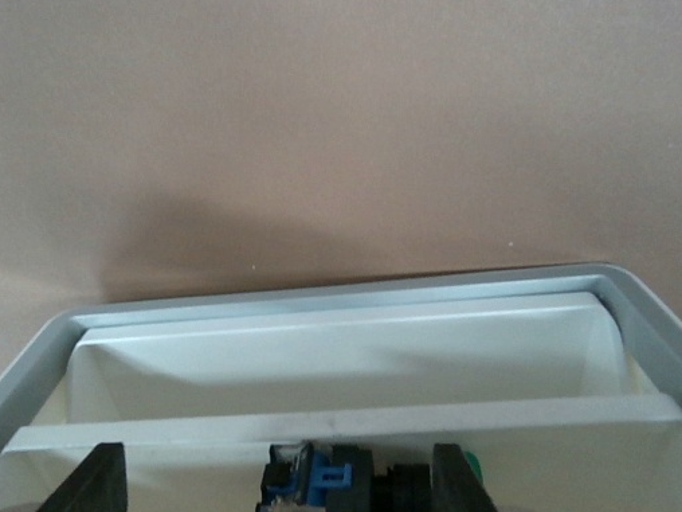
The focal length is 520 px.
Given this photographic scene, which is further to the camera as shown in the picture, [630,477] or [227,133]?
[227,133]

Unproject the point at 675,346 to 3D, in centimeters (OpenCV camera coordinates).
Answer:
(12.2, 3.3, 19.5)

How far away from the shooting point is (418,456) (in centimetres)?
18.4

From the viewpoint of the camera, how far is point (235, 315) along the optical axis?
0.252 meters

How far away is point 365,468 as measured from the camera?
0.179 m

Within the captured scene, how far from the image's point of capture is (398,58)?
211 mm

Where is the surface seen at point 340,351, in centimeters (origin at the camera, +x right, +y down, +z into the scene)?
(-0.1, 4.6, 24.8)

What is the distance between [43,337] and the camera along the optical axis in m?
0.243

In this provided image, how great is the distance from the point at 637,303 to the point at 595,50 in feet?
0.336

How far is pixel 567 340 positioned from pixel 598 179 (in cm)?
7.2

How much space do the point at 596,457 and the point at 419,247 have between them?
0.114 meters

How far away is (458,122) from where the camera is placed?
222mm

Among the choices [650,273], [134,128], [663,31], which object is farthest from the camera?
[650,273]

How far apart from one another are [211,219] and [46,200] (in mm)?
83

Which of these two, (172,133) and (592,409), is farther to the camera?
(172,133)

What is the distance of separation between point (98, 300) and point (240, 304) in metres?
0.087

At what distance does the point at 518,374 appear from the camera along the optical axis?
0.249 m

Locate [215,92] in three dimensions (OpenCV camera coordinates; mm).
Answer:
(-53, -69, 220)

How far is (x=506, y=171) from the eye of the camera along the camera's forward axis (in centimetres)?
23.1

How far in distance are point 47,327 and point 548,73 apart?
0.255 m

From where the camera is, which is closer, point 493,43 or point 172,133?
point 493,43

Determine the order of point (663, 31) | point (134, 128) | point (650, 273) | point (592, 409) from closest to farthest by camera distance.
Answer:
point (592, 409)
point (663, 31)
point (134, 128)
point (650, 273)

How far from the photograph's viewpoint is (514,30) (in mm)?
204
